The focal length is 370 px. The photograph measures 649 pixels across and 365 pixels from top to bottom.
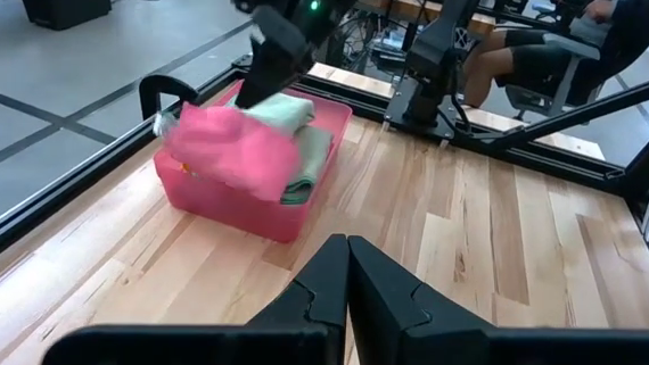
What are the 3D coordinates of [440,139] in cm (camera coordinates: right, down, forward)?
(20.1, -7.5, 64.6)

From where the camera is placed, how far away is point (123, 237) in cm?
40.3

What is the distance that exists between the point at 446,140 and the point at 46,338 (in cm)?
60.0

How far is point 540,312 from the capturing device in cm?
41.0

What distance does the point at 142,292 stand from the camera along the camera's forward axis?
0.356 metres

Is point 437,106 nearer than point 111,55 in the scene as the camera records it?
Yes

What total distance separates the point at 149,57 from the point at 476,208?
2800 millimetres

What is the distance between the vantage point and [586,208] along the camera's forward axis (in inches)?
22.61

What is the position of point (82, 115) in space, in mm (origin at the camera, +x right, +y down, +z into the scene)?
(-1348, -374, 2023)

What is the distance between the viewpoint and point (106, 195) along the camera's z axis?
0.445 meters

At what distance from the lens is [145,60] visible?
2648 mm

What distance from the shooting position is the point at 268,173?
1.276 ft

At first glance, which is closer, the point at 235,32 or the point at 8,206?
the point at 8,206

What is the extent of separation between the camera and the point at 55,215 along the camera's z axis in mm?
409

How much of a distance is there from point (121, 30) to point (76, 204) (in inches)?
125.88

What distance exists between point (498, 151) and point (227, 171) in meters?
0.482

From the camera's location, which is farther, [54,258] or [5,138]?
[5,138]

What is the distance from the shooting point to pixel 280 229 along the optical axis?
415 mm

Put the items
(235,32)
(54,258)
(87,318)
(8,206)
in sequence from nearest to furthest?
(87,318)
(54,258)
(8,206)
(235,32)

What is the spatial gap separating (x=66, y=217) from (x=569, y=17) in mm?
1925

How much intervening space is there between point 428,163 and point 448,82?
0.450 ft

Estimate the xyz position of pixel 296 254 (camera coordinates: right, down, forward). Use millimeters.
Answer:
(-32, 82, 422)

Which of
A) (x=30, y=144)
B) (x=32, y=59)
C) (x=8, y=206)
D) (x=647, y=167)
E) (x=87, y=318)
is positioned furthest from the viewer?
(x=32, y=59)
